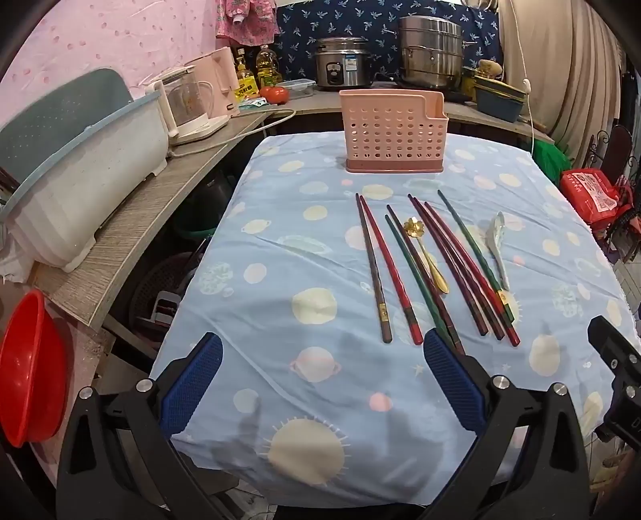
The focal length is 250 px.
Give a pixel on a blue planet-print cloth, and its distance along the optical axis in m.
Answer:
(305, 248), 0.307 m

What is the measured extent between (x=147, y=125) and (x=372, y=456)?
0.60 m

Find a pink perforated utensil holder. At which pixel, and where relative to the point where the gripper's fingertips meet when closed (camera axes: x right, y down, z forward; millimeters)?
(395, 134), offset (125, -244, 232)

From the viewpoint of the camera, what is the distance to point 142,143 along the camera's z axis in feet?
1.13

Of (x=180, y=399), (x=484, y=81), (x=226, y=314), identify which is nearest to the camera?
(x=180, y=399)

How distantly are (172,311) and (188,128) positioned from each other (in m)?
0.49

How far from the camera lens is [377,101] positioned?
1.058 ft

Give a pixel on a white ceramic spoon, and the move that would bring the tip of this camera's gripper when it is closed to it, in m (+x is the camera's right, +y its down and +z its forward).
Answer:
(495, 243), offset (0.226, -0.056, 0.130)

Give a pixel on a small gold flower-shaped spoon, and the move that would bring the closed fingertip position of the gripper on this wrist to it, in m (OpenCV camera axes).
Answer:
(436, 275), offset (0.128, -0.018, 0.121)

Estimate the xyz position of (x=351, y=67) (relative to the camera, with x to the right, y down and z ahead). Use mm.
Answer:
(125, -794, 787)

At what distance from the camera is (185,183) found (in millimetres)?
366

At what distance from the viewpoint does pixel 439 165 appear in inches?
15.73

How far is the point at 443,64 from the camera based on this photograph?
63.3cm

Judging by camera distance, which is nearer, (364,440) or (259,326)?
(364,440)

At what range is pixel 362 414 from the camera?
0.562ft

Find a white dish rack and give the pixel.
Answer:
[80,180]

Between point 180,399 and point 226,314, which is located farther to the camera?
point 226,314

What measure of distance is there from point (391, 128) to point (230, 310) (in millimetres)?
362

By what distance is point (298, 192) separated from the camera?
0.40 metres

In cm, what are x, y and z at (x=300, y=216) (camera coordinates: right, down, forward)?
(-2.9, -6.2, 35.3)

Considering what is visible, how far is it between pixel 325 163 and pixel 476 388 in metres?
0.47

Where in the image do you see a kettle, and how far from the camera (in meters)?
[188,104], 0.494 meters

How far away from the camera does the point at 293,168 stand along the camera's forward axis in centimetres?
46.6
